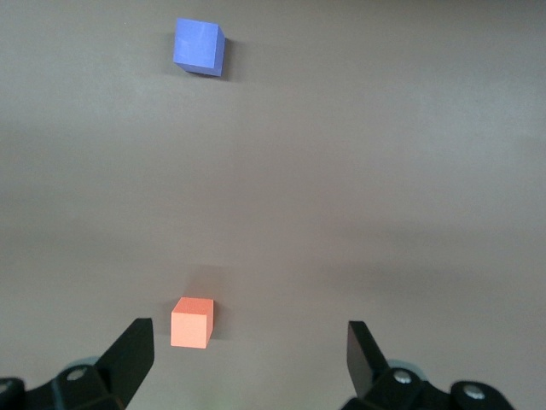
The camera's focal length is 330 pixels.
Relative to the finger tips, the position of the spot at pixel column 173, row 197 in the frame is higher.
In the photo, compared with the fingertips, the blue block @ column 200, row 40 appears higher.
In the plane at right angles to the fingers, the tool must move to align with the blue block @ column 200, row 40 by 9.2 cm to the left and 25.7 cm up.
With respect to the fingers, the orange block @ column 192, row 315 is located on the left.
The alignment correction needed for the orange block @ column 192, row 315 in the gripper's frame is 12.5 cm to the left and 16.8 cm down.
